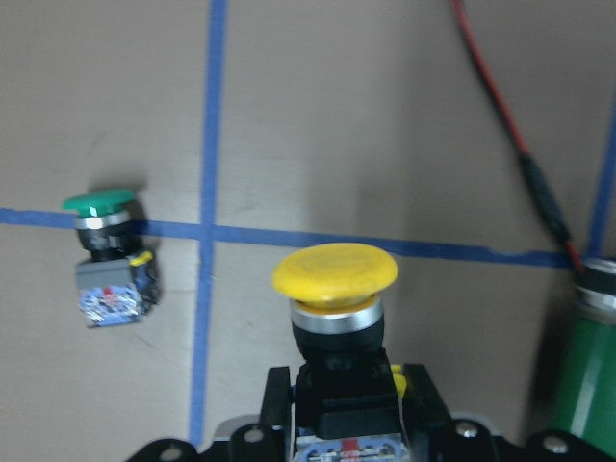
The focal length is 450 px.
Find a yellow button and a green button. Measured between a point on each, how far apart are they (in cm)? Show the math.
Yellow button: pixel (328, 274), depth ≈ 12.9 cm
Green button: pixel (101, 202), depth ≈ 24.8 cm
Offset in the image plane ≈ 12.5 cm
Depth offset = 24.8 - 12.9 = 11.9 cm
Distance = sqrt(offset in the image plane^2 + depth offset^2) = sqrt(12.5^2 + 11.9^2) = 17.3 cm
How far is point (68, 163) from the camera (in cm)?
27.4
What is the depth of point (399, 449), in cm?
13.8
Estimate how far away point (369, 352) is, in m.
0.136
